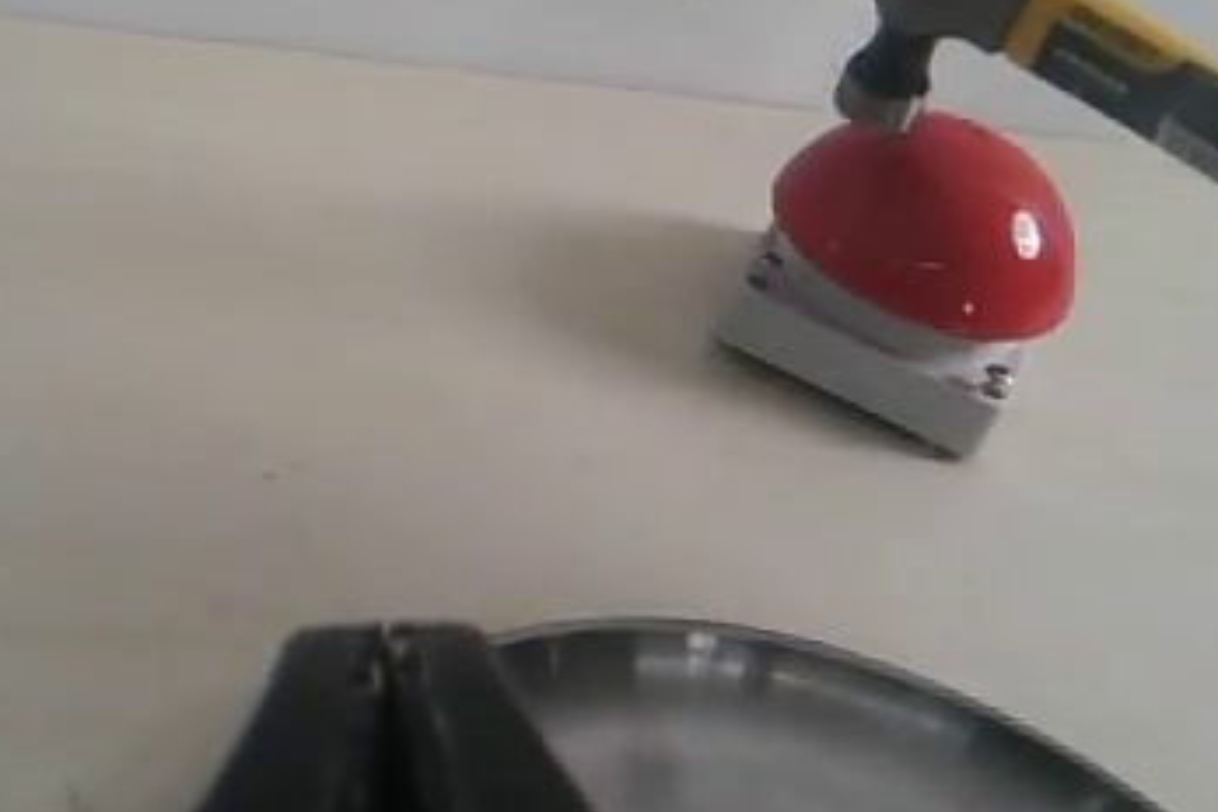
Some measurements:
[INFO] estimated width of the red dome seen at (939, 222): 84mm.
[INFO] the red dome seen at (939, 222) z-depth: 483mm.
